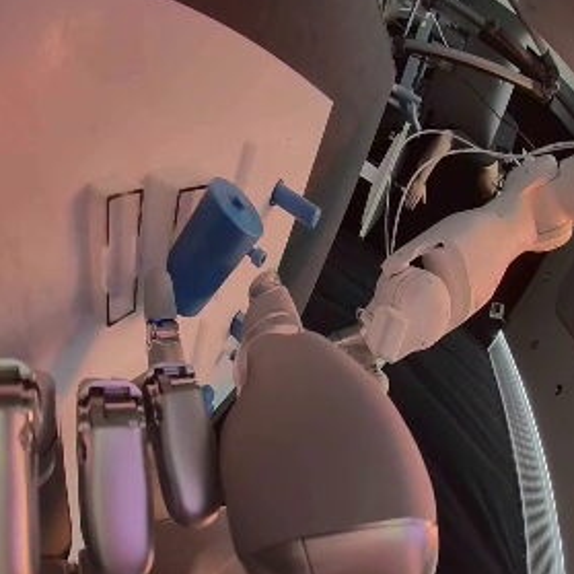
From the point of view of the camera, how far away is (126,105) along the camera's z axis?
0.093 meters

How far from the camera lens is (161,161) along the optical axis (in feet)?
0.402

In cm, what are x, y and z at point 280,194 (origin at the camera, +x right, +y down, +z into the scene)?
(-0.4, -6.4, 23.9)

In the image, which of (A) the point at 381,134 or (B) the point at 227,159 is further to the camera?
(A) the point at 381,134

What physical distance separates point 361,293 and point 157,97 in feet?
5.740

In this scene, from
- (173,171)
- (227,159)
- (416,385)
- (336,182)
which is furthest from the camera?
(416,385)

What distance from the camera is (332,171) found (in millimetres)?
436

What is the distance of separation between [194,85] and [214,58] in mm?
18

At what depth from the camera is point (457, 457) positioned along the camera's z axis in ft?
4.097

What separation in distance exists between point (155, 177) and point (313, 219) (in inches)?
5.41

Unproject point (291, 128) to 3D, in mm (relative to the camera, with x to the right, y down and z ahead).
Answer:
(7, -110, 234)

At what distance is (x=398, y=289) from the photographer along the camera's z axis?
0.351 metres

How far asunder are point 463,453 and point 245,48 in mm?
1746

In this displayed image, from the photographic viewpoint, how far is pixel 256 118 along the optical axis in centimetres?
18.1

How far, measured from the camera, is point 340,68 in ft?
0.956

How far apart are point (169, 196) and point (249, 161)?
90 mm

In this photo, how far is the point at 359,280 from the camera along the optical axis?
1879 mm

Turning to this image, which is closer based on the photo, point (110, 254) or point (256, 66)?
point (110, 254)

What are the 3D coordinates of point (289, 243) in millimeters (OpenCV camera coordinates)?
(3, -48, 388)

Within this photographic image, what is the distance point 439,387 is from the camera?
1.583 meters

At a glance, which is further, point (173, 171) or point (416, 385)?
point (416, 385)

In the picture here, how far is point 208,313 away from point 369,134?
1.676 feet

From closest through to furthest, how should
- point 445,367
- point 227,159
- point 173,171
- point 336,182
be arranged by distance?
1. point 173,171
2. point 227,159
3. point 336,182
4. point 445,367
